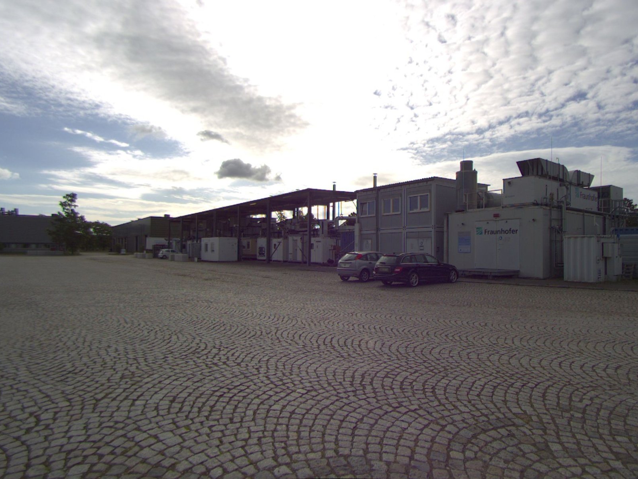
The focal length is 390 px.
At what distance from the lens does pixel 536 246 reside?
1898 cm

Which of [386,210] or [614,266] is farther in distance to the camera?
[386,210]

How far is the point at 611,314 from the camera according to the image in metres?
8.88

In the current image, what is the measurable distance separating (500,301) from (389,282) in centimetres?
582

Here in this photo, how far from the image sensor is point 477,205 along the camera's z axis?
2175cm

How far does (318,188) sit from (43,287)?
89.1 feet

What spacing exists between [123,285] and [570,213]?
22293 mm

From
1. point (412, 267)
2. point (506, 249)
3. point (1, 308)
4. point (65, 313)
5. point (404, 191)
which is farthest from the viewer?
point (404, 191)

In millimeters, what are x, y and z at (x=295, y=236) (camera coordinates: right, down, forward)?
(-2507, -318, 41981)

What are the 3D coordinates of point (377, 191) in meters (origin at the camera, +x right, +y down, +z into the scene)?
(4.22, -3.29, 28.04)

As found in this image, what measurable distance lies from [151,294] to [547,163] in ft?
66.8

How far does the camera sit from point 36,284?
1473 cm

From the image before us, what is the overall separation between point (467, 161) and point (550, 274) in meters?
7.71

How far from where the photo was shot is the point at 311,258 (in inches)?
1553

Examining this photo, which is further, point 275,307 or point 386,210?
point 386,210

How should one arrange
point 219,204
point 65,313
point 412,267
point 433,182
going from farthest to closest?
point 219,204 → point 433,182 → point 412,267 → point 65,313

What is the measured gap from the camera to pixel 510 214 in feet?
65.7

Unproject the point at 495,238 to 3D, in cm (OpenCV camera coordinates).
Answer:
(950, -4, 2069)

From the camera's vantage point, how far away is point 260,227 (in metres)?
49.3

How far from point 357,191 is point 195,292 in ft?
62.6

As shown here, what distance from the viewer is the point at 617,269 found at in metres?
18.6

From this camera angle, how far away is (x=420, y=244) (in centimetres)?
2467

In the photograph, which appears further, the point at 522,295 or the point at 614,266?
the point at 614,266
